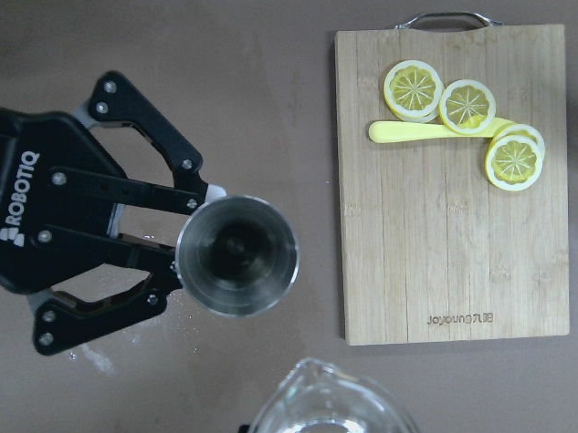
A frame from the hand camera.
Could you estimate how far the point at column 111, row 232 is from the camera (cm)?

19.2

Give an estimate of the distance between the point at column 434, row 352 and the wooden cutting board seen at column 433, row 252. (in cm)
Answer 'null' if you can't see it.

11.5

